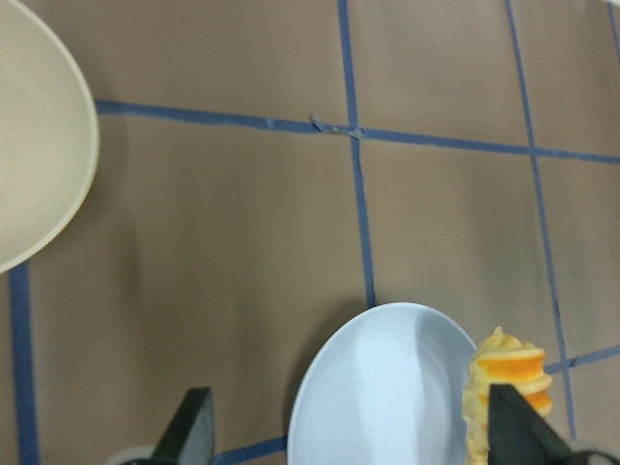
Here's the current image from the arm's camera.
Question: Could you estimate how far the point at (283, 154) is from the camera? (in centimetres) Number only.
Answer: 34.9

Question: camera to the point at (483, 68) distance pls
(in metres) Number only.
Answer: 0.479

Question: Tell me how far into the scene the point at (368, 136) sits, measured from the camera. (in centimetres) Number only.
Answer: 39.2

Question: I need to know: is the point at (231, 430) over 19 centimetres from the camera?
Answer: Yep

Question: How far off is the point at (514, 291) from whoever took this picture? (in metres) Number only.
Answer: 0.458

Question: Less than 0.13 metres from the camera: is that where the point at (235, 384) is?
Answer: Nope

